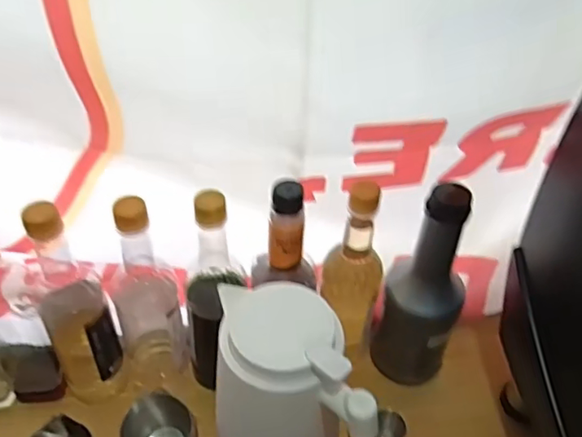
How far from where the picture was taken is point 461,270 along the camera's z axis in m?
0.73

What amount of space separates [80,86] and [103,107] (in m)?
0.03

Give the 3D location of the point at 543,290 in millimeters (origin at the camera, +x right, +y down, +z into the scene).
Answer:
(246, 70, 540)

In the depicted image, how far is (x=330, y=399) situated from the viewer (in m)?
0.43

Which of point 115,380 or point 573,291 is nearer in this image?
point 573,291

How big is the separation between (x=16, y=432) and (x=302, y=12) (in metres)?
0.55

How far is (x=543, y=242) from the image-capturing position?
534 millimetres

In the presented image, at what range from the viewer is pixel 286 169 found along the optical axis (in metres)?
0.53

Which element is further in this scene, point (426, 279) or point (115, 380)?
point (115, 380)

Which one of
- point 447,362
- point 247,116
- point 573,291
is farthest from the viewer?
point 447,362

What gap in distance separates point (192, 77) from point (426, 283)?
0.33m

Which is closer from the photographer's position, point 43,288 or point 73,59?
point 73,59

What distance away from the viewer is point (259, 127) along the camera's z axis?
18.65 inches

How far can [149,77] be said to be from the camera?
42.4 centimetres

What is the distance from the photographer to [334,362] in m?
0.42

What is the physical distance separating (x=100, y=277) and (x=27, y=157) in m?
0.14

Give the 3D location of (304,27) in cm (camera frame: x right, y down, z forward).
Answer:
(1.0, -13.6, 39.9)

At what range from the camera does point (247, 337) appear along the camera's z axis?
440mm

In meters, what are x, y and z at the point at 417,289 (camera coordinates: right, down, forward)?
(0.137, 0.077, 0.600)

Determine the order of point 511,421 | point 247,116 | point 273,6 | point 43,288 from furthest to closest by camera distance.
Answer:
point 511,421 > point 43,288 > point 247,116 > point 273,6

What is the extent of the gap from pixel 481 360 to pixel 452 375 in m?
0.04

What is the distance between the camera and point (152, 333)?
26.57 inches

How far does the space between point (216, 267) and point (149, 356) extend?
0.637ft
